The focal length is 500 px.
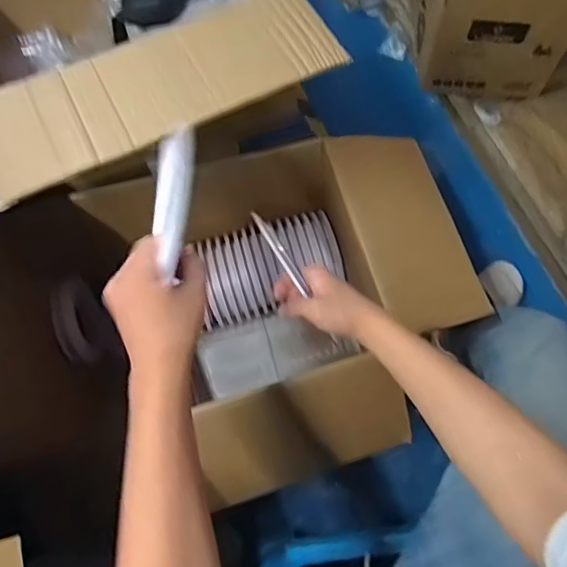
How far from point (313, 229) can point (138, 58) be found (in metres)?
0.49

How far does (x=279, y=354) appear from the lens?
117.0 centimetres

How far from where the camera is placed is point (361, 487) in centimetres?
105.3

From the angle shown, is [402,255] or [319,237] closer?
[402,255]

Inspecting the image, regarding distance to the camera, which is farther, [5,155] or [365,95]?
[365,95]

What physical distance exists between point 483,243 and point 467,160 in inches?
9.45

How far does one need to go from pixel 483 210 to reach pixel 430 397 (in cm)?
94.8

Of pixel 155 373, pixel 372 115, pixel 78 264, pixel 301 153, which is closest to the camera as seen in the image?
pixel 155 373

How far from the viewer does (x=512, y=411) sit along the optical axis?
436 millimetres

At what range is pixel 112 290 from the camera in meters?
0.46

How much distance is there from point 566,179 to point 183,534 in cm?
118.6

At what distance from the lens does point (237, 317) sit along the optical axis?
1.10 meters

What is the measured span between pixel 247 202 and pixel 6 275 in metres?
0.44

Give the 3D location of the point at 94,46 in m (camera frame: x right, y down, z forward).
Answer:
(-0.401, -0.513, 1.103)

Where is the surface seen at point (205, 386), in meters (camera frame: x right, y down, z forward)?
(-0.169, 0.230, 1.173)

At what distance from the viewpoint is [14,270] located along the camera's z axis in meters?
0.96

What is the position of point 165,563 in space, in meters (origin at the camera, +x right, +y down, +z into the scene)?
(-0.086, 0.210, 0.400)

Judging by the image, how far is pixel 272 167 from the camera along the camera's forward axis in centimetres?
94.4

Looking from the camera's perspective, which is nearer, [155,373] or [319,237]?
[155,373]

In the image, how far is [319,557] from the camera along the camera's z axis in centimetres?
84.8

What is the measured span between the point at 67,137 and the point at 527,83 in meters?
1.10

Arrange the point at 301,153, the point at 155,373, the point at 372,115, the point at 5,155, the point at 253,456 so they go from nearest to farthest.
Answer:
1. the point at 155,373
2. the point at 5,155
3. the point at 253,456
4. the point at 301,153
5. the point at 372,115

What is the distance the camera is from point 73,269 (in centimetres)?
104.4
